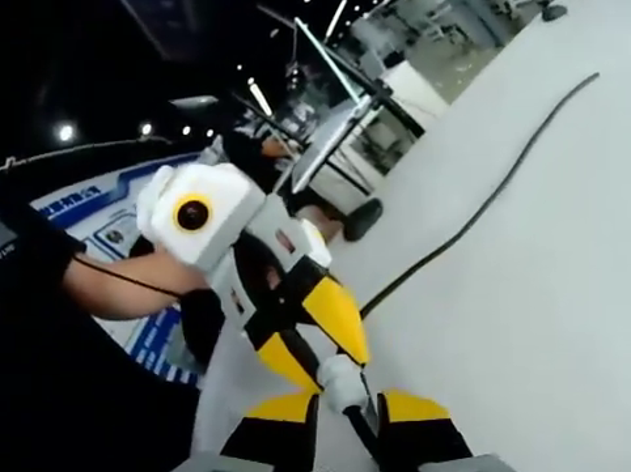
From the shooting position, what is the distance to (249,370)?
29.2 centimetres

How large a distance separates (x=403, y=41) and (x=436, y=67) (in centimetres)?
136.6

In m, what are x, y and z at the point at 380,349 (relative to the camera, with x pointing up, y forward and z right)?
(-0.130, 0.292, 0.073)

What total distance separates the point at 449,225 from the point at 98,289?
19.38 inches

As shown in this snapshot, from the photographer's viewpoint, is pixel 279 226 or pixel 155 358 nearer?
pixel 279 226

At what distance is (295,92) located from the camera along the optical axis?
175.50 inches

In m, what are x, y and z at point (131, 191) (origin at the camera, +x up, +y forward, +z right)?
(0.465, 2.232, -1.779)

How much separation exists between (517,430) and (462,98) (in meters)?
0.63

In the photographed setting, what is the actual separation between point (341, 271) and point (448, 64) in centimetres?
399.1

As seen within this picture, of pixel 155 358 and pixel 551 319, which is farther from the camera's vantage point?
pixel 155 358

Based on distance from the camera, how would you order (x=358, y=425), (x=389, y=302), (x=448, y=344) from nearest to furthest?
(x=358, y=425)
(x=448, y=344)
(x=389, y=302)

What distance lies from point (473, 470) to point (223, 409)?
275 millimetres

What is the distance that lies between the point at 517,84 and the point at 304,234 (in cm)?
50.7

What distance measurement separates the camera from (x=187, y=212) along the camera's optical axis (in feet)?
0.52

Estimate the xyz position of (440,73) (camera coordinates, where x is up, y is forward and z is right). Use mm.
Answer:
(2286, 3062, 1646)

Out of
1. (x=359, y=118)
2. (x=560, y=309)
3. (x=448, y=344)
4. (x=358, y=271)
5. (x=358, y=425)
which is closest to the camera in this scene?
(x=358, y=425)

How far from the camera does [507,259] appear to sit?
0.22 metres

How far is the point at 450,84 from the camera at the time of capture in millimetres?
2584

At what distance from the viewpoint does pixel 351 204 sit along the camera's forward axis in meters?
1.99

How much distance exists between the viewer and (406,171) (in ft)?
1.71

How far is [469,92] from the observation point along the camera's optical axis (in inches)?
19.70

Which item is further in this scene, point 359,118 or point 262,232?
point 359,118

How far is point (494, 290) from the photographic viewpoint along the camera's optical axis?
21.1 cm
